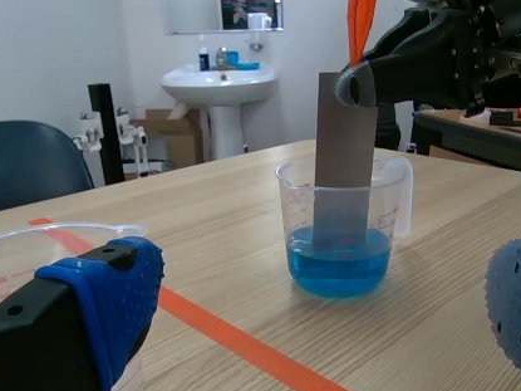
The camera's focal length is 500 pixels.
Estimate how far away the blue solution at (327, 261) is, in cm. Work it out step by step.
Physical span ~ 7.3 cm
Endpoints: (288, 260), (387, 264)
Span in pixels = sqrt((387 - 288)**2 + (264 - 260)**2) = 99 px
Distance = focal length * physical span / span in pixels = 500 * 7.3 / 99 = 36.9 cm
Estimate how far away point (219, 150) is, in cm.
260.7
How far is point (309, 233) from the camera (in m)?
0.34
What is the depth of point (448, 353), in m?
0.30
